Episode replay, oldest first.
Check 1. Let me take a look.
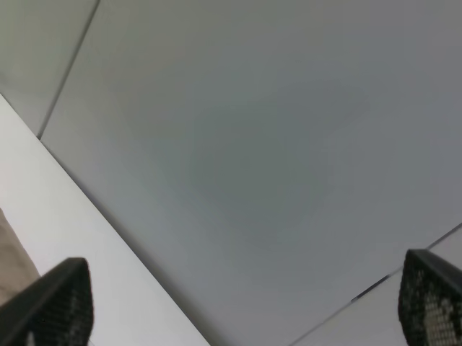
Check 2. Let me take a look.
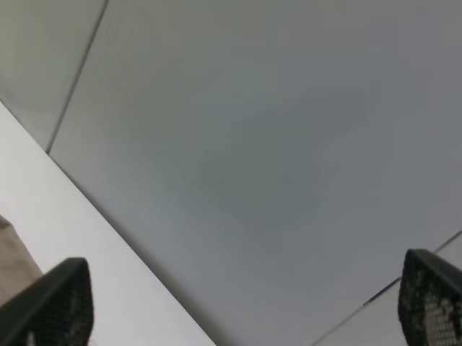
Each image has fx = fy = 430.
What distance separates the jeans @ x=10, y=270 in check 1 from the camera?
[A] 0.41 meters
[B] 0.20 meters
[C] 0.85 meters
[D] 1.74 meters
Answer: [A] 0.41 meters
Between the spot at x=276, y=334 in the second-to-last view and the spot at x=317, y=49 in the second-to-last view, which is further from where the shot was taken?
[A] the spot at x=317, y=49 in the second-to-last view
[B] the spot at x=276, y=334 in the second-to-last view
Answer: [B] the spot at x=276, y=334 in the second-to-last view
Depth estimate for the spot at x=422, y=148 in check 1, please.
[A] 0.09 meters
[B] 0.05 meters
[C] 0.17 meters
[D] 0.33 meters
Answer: [D] 0.33 meters
